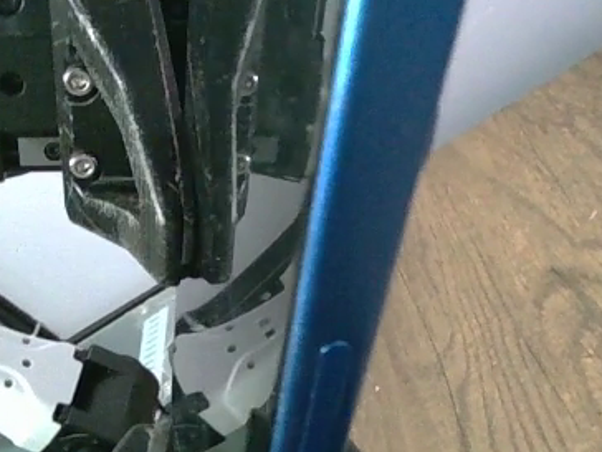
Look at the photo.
Pixel column 78, row 63 appears at a camera distance of 14.6 cm.
As far as I can tell, pixel column 566, row 85 is 58.7 cm from the camera.
The z-distance from the camera to pixel column 442, row 396 is 44.7 cm.
